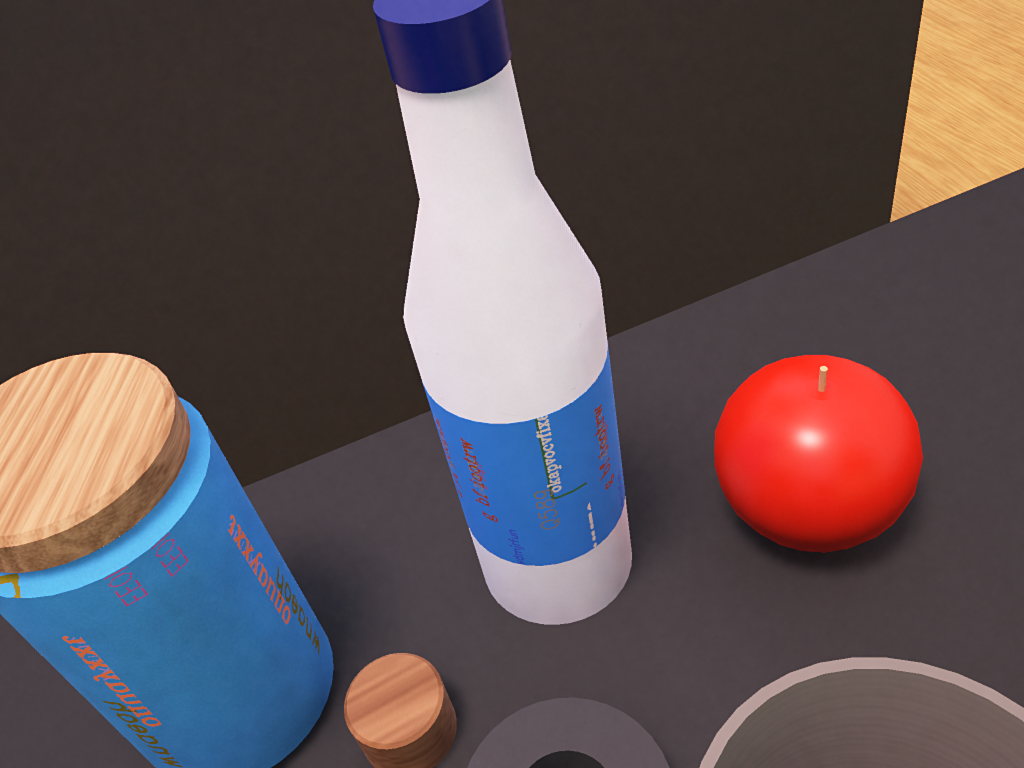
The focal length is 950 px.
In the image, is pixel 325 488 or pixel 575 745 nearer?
pixel 575 745

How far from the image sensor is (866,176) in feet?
3.269

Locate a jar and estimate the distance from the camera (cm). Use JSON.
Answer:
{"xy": [151, 569], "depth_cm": 25.5}

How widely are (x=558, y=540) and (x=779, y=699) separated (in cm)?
10.8

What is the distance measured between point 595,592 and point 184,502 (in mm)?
160

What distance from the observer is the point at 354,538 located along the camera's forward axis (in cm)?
40.6

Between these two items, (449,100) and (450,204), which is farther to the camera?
(450,204)

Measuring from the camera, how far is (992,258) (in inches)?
18.33

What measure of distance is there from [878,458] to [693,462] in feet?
0.316

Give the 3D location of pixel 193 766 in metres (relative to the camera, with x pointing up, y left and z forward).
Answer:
(-0.128, 0.107, 0.320)

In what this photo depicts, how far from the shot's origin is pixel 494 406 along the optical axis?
0.277 meters

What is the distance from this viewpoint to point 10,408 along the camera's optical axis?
26.9 cm

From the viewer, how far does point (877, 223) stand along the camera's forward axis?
41.32 inches

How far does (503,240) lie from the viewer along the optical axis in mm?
250

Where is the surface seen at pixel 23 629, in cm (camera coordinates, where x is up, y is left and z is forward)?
(-6.8, 13.4, 26.2)

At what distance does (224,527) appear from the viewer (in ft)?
0.908

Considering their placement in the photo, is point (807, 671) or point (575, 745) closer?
point (807, 671)

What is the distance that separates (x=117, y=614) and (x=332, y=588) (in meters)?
0.139
